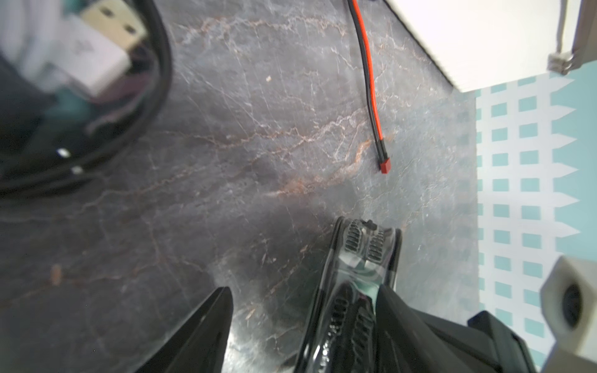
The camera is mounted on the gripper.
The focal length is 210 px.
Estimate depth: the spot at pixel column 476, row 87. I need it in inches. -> Approx. 14.5 inches
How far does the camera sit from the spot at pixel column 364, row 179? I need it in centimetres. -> Approx. 19.2 centimetres
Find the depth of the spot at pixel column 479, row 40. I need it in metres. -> Approx. 0.257 metres
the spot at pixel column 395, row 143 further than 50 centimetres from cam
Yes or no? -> No
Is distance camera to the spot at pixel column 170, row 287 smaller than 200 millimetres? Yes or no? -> Yes
